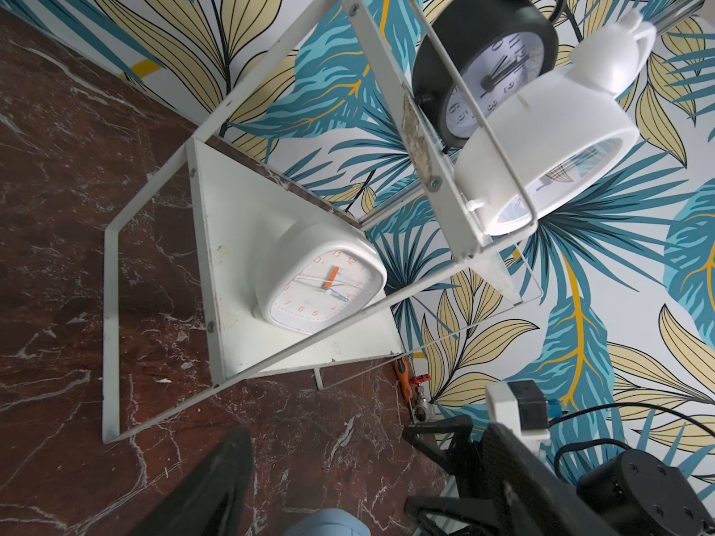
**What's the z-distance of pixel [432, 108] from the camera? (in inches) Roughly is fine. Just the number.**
8

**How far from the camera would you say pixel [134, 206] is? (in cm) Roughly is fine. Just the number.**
32

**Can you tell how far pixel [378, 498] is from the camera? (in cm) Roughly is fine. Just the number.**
50

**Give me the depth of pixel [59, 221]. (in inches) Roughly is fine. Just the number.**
12

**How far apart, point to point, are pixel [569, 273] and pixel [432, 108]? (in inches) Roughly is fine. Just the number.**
27

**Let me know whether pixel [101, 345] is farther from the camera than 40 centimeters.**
No

